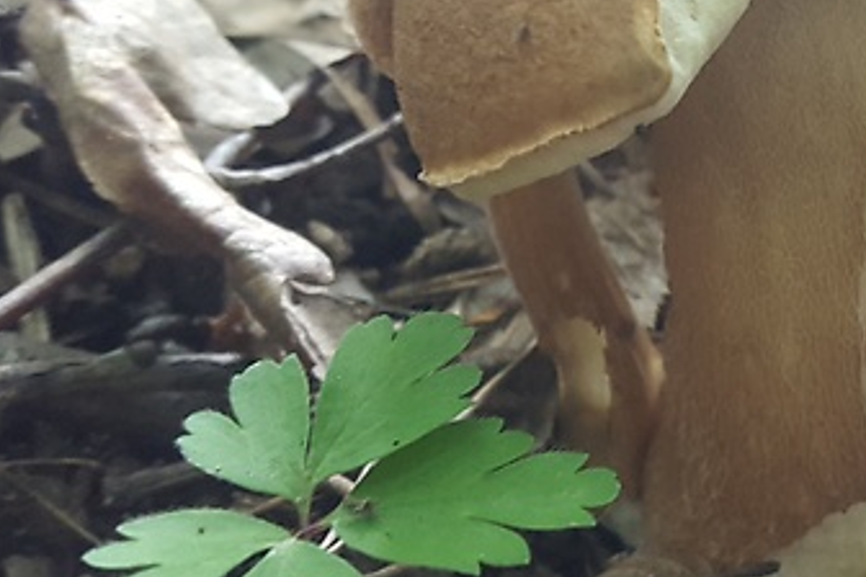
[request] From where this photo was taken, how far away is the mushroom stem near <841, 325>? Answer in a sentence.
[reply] The z-distance from the camera to the mushroom stem near <841, 325> is 22.9 centimetres.
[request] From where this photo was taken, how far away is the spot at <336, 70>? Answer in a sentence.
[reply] The z-distance from the camera to the spot at <336, 70> is 28.4 centimetres.
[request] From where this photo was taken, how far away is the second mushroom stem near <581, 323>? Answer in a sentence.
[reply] The z-distance from the camera to the second mushroom stem near <581, 323> is 24.3 centimetres.
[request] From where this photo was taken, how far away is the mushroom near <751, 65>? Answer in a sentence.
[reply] The z-distance from the camera to the mushroom near <751, 65> is 22.6 centimetres.
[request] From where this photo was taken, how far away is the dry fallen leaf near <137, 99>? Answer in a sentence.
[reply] The z-distance from the camera to the dry fallen leaf near <137, 99> is 24.7 centimetres.
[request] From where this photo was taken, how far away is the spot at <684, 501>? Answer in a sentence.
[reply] The z-distance from the camera to the spot at <684, 501> is 23.7 centimetres.
